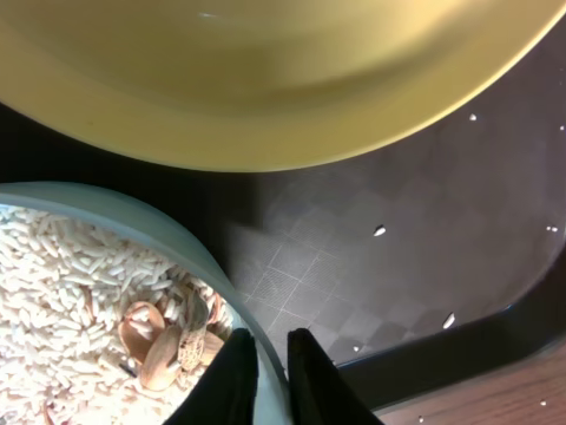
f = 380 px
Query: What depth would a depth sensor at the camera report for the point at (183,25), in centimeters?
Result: 9.4cm.
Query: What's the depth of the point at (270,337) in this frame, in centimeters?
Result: 13.3cm.
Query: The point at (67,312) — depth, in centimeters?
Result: 9.8cm.
